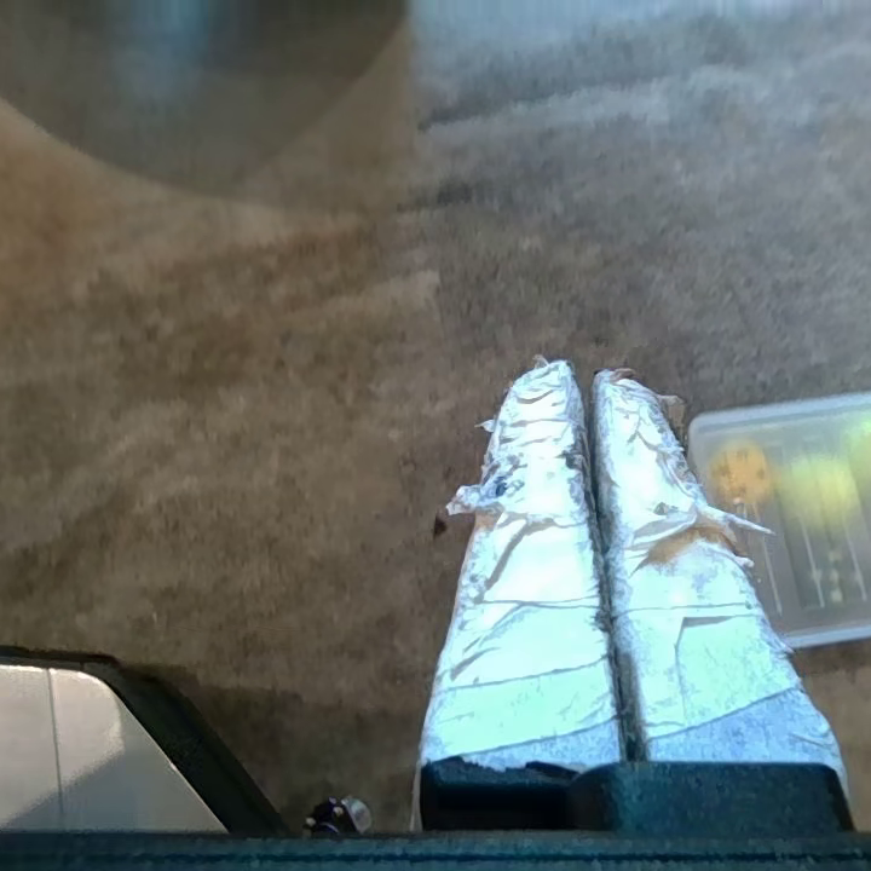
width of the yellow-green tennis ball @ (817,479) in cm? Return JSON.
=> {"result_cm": 6.2}
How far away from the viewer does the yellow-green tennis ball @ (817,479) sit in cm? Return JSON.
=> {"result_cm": 62.6}
